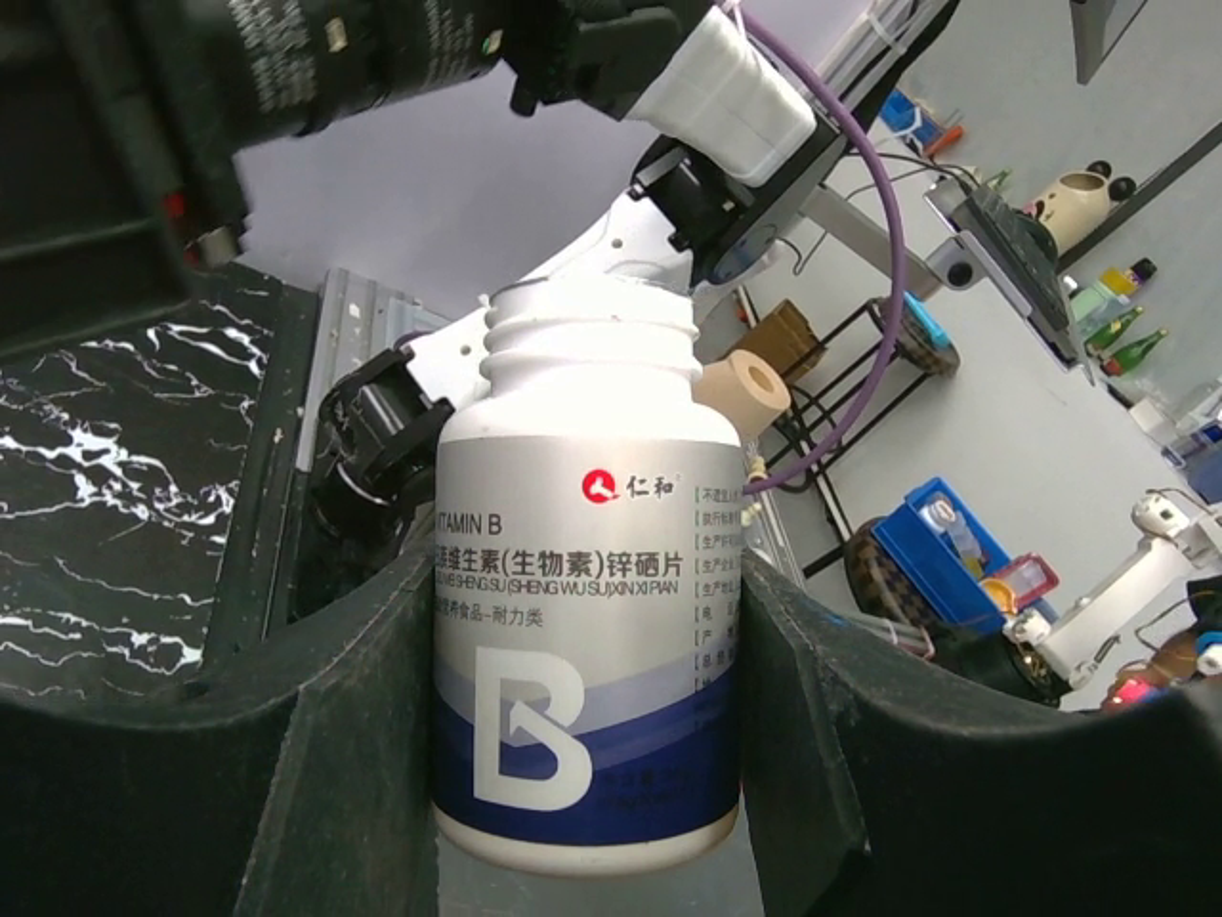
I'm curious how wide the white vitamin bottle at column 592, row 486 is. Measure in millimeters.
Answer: approximately 46 millimetres
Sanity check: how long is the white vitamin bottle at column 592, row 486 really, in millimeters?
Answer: approximately 84 millimetres
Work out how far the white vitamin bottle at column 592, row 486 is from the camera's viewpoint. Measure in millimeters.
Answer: approximately 103 millimetres
